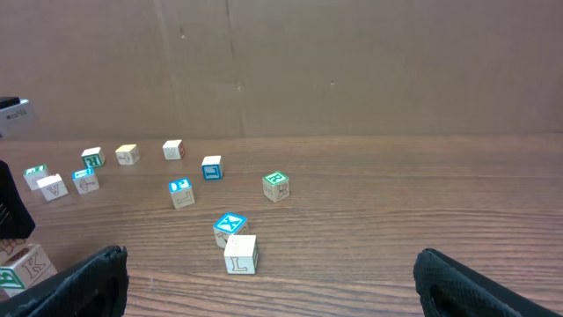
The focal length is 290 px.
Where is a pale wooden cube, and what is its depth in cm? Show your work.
Position in the image: (241, 250)
Opposite edges: (241, 235), (241, 273)
Apparent size = 273 - 235 = 38 px
Physical size: about 3.9 cm
Depth = focal length * physical size / apparent size = 290 * 3.9 / 38 = 29.8 cm
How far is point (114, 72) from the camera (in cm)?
62.4
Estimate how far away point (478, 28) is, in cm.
49.8
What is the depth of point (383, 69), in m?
0.548
